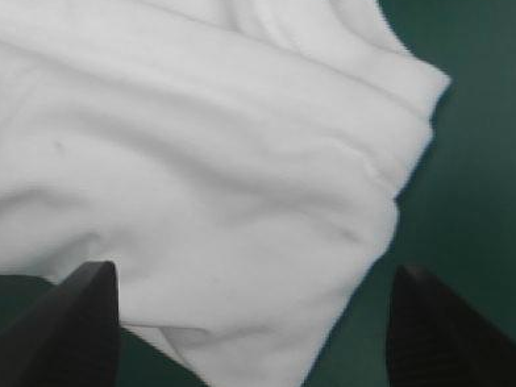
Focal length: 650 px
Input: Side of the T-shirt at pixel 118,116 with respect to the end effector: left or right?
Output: The T-shirt at pixel 118,116? left.
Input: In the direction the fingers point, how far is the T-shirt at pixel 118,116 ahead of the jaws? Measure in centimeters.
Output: About 13.1 centimeters along the axis.
